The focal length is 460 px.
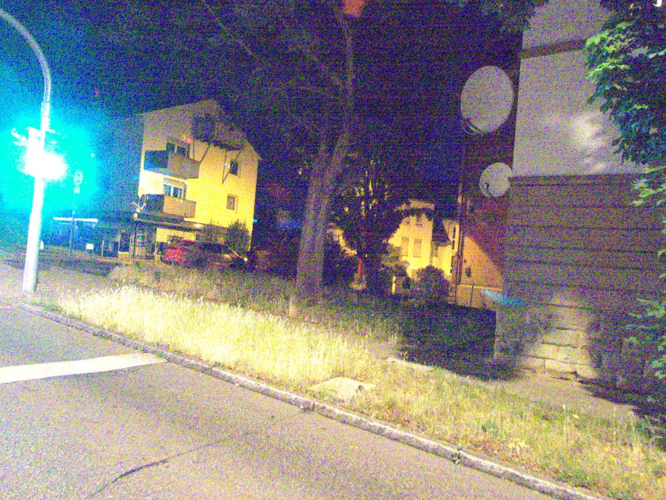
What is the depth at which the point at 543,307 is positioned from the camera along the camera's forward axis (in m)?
6.93

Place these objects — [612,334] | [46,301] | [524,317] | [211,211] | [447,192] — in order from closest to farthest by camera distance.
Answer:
1. [612,334]
2. [524,317]
3. [46,301]
4. [211,211]
5. [447,192]

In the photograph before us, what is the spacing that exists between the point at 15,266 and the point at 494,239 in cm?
1774

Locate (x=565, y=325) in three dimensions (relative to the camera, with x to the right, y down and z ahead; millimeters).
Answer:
(3432, 1081, 6681)

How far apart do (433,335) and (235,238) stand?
2473 centimetres

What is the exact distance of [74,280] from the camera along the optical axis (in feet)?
39.5

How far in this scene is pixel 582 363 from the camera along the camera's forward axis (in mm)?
6549

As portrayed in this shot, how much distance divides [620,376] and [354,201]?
1573 cm

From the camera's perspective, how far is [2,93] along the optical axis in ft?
80.6

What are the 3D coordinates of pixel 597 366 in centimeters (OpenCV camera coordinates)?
(378, 160, 644)

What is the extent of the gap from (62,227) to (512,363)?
117ft

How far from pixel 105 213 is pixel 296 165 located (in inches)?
603

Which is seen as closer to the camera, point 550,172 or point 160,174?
point 550,172

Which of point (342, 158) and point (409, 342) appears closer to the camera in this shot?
point (409, 342)

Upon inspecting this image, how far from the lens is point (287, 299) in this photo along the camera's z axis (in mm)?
11403

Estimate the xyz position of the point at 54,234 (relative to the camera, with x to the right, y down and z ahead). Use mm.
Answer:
(-20777, -1067, 34672)

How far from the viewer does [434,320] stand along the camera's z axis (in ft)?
37.2

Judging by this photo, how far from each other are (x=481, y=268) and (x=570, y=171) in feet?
47.7

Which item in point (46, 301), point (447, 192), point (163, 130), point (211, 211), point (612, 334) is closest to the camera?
point (612, 334)

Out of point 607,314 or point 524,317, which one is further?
point 524,317

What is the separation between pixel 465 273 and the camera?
71.4ft

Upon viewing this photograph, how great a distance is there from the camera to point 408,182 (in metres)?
20.7

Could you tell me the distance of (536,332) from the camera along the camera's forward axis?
689 cm
